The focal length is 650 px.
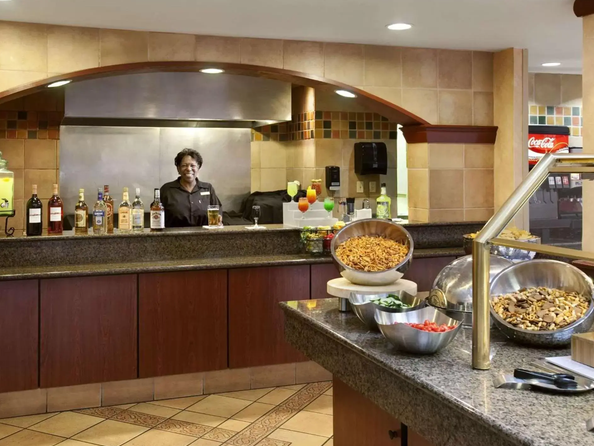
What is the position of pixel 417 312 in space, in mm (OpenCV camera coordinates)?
(434, 322, 2353)

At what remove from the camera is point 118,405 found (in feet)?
14.3

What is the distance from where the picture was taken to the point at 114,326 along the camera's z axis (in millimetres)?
4250

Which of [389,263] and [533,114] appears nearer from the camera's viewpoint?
[389,263]

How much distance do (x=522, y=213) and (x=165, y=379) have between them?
3.42 meters

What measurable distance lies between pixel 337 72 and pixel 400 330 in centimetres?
354

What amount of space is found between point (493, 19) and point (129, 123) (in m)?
3.78

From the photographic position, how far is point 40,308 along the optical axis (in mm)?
4092

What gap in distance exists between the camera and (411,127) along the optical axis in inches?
226

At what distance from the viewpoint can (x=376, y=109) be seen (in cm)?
566

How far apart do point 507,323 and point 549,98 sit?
5925mm

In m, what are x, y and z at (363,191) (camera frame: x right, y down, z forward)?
(0.80, -0.37, 7.73)

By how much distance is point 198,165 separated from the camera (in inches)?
231

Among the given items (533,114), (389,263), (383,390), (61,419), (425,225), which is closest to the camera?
(383,390)

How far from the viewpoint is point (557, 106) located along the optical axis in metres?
7.52

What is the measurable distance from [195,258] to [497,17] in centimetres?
272

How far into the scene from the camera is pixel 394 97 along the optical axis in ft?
17.9

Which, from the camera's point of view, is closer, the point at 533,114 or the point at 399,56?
the point at 399,56

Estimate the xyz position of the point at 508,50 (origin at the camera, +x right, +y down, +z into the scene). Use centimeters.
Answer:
(183, -149, 565)

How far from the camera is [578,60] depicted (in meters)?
6.34

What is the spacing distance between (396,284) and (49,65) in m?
3.04

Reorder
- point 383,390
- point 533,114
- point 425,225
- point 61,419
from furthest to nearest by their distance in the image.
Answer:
point 533,114 > point 425,225 > point 61,419 > point 383,390

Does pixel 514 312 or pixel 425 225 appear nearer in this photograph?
pixel 514 312
